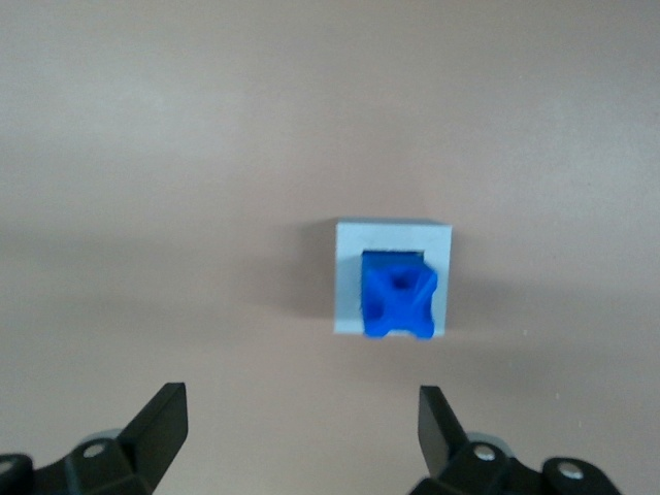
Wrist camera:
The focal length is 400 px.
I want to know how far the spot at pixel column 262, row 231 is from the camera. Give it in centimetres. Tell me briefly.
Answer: Maybe 39.4 centimetres.
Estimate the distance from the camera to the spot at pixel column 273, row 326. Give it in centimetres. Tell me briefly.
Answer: Approximately 40.8 centimetres.
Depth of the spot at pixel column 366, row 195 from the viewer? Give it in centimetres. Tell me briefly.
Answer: Looks like 38.7 centimetres.
